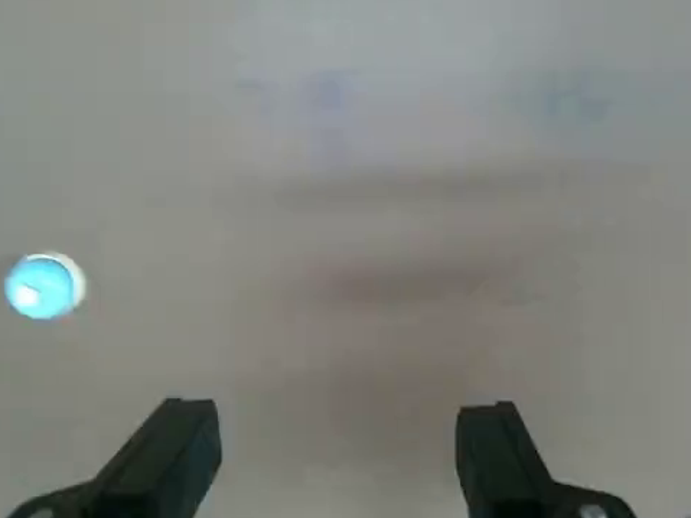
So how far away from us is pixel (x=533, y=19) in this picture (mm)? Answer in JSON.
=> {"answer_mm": 465}
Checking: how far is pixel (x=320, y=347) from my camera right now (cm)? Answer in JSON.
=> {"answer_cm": 56.3}
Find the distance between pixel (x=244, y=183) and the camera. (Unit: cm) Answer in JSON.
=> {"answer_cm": 52.4}
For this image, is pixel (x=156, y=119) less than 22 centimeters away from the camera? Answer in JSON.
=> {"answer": false}
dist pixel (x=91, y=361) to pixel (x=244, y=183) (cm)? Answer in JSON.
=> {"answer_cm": 24.8}
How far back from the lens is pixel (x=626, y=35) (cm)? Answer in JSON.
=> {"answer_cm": 46.2}
